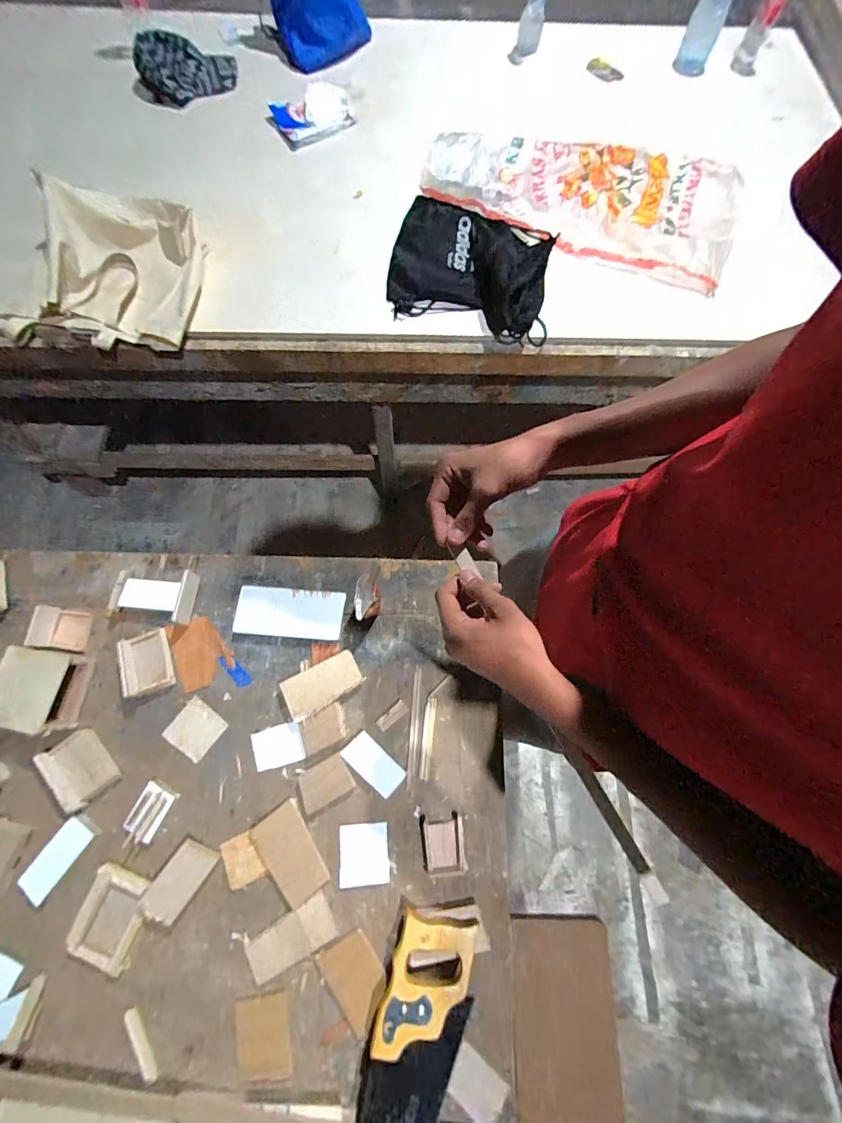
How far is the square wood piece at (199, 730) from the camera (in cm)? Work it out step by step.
Edge pixels: (212, 709), (177, 750)
True size: about 8.1 cm
Size in pixels = sqrt((212 - 177)^2 + (750 - 709)^2) = 54 px
Focal length: about 410 px
Distance = focal length * true size / size in pixels = 410 * 8.1 / 54 = 61.5 cm
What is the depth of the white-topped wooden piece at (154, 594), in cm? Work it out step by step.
Edge pixels: (116, 585), (195, 602)
True size: about 12.8 cm
Size in pixels = sqrt((195 - 116)^2 + (602 - 585)^2) = 81 px
Distance = focal length * true size / size in pixels = 410 * 12.8 / 81 = 64.8 cm
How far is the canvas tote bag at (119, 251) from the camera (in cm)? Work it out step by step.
Edge pixels: (107, 193), (107, 349)
True size: about 32.1 cm
Size in pixels = 349 - 193 = 156 px
Distance = focal length * true size / size in pixels = 410 * 32.1 / 156 = 84.4 cm
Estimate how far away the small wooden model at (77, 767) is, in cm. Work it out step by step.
Edge pixels: (60, 742), (95, 798)
True size: about 9.4 cm
Size in pixels = sqrt((95 - 60)^2 + (798 - 742)^2) = 66 px
Distance = focal length * true size / size in pixels = 410 * 9.4 / 66 = 58.4 cm
